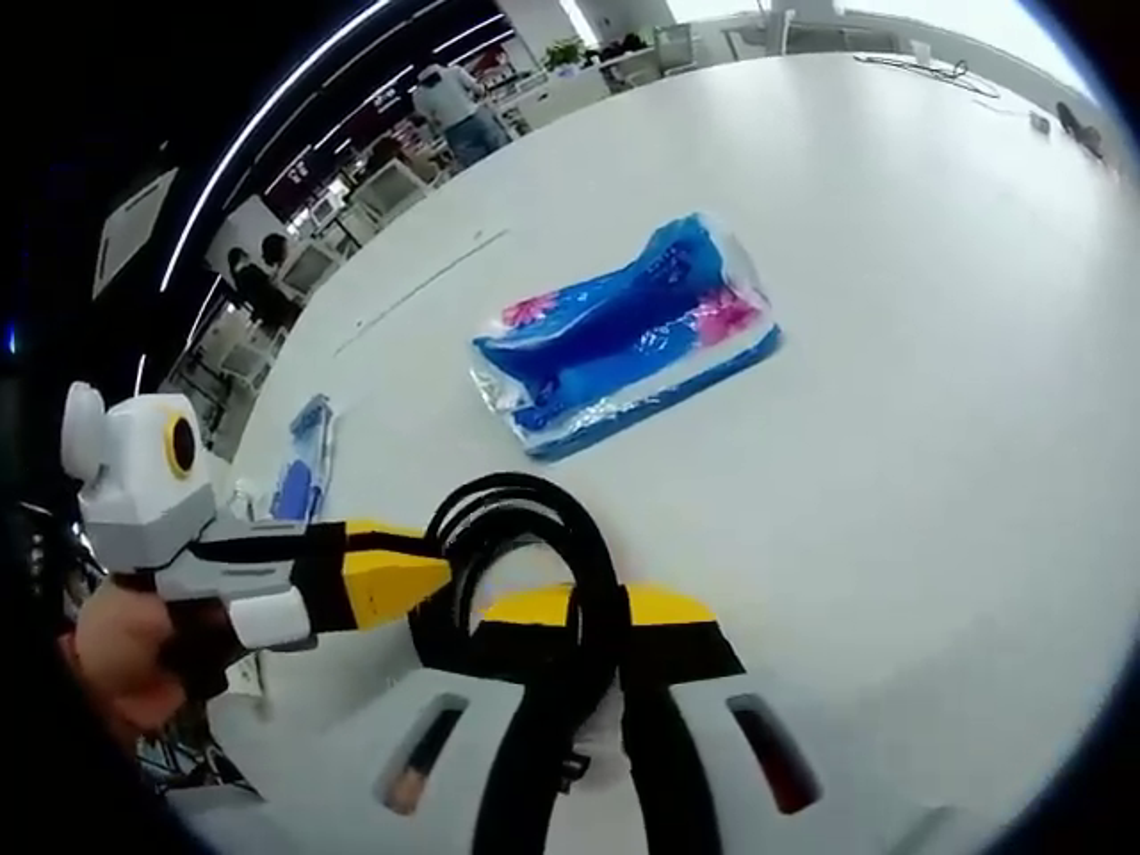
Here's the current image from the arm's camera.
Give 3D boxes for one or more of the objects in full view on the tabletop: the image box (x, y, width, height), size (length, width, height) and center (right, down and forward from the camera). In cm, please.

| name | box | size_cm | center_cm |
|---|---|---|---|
| blue plastic package | [472, 214, 308, 246] | [14.3, 10.3, 3.8] | [2.0, -5.6, 17.6] |

